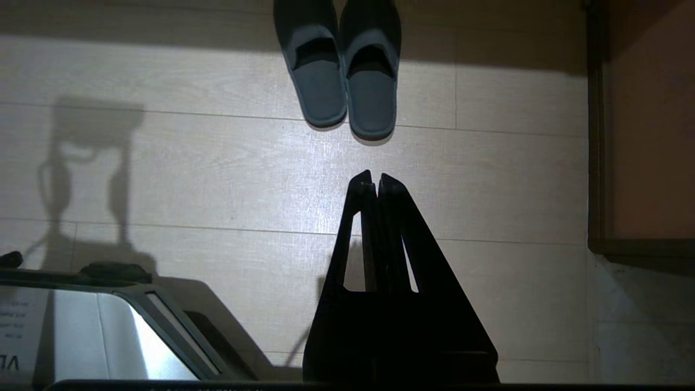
> Range to pixel column 602, row 47 in cm?
around 62.4 cm
> Pixel column 23, row 105 closer than 90 cm to the lens?
yes
> Along the viewing direction, how far away is pixel column 498, row 274 in cm?
around 60.8 cm
> What's the depth to pixel column 128, row 266 in cm?
around 55.7 cm
> How far off is pixel column 591, row 175 from pixel column 23, row 105 in cm?
around 100.3 cm
